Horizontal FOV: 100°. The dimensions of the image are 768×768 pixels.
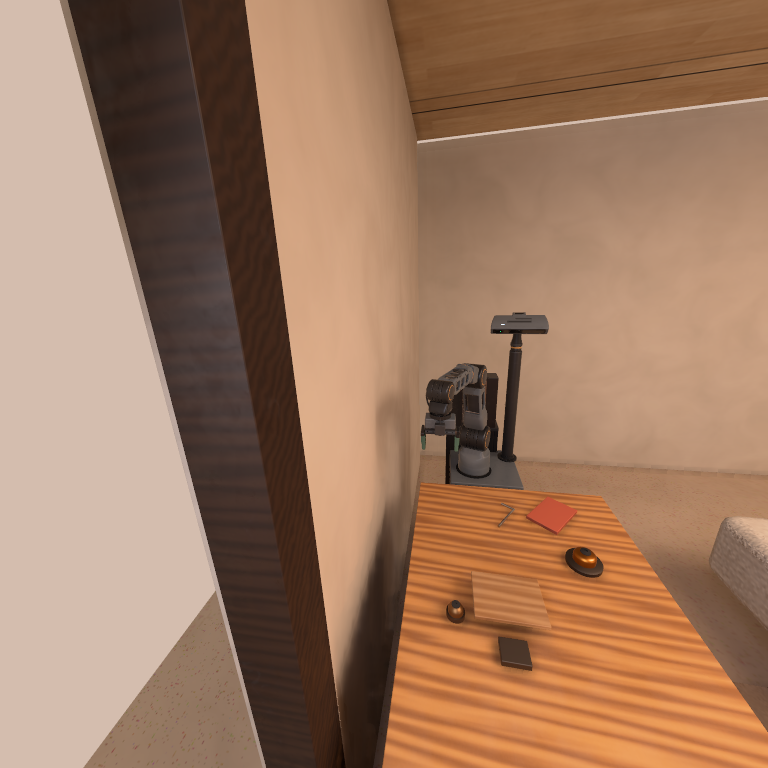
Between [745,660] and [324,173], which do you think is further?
[745,660]

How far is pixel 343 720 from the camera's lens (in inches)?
31.74

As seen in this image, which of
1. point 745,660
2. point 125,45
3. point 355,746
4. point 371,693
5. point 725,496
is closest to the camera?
point 125,45

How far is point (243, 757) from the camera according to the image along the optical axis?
1.22 meters

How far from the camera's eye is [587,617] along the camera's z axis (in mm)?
751

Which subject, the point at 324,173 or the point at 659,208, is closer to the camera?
the point at 324,173

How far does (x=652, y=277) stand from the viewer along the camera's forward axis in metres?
2.44

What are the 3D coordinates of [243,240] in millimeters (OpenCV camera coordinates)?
(-138, -141, 316)

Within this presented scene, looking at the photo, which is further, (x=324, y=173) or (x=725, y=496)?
(x=725, y=496)

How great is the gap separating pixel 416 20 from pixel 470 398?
1519 millimetres

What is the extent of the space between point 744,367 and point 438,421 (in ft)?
10.03

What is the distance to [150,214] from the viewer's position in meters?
0.29

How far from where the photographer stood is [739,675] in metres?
1.40

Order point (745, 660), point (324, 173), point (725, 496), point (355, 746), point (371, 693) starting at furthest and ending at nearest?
1. point (725, 496)
2. point (745, 660)
3. point (371, 693)
4. point (355, 746)
5. point (324, 173)

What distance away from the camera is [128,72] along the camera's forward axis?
0.26m

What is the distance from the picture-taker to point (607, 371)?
2.71 metres

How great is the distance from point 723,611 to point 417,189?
3131 mm

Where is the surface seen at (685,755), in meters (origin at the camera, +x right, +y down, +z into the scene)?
(0.500, 0.615, 0.532)

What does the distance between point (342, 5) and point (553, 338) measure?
2.55 meters

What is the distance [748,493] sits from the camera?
99.04 inches

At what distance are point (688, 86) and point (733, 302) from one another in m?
1.51

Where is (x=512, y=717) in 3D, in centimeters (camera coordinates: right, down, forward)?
(23.5, 61.0, 58.6)

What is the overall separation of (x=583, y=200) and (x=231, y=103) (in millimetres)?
2858
